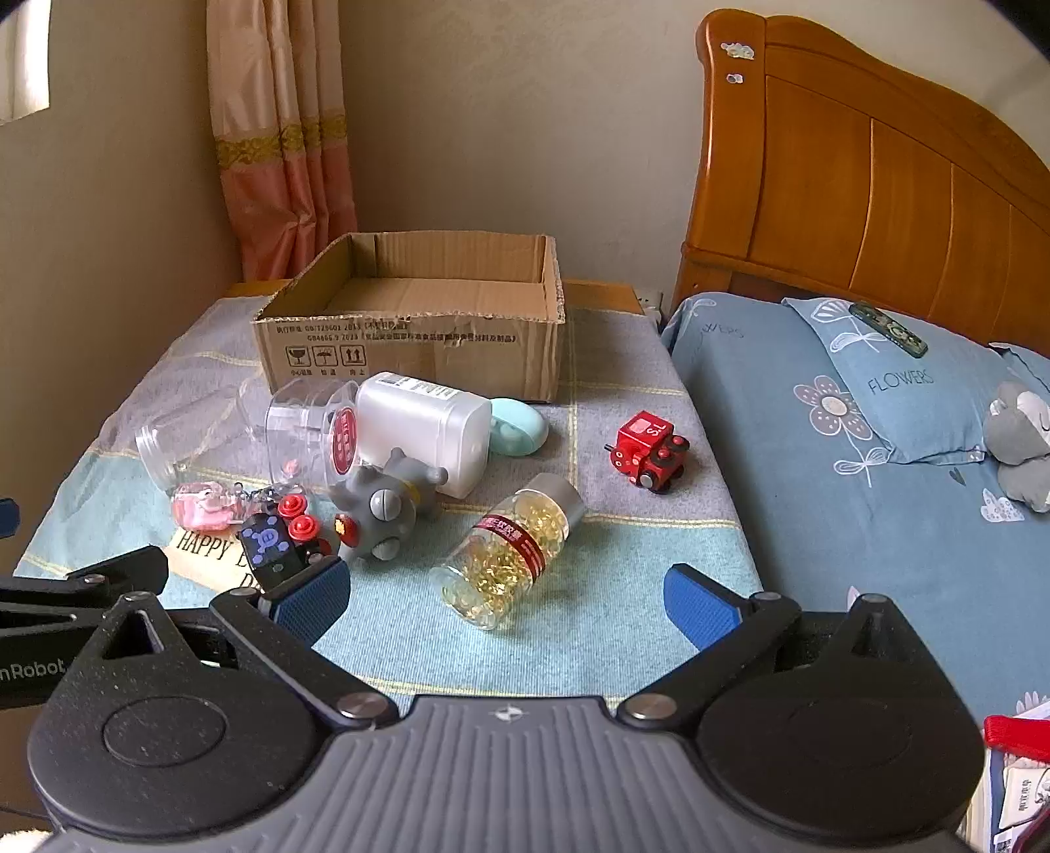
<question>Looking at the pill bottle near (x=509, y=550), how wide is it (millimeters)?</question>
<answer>Around 44 mm</answer>
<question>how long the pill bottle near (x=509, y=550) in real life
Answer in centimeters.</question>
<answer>Around 9.9 cm</answer>
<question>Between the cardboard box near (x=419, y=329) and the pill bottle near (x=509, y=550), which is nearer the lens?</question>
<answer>The pill bottle</answer>
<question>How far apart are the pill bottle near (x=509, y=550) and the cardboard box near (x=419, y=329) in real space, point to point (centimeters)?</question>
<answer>Around 19.2 cm</answer>
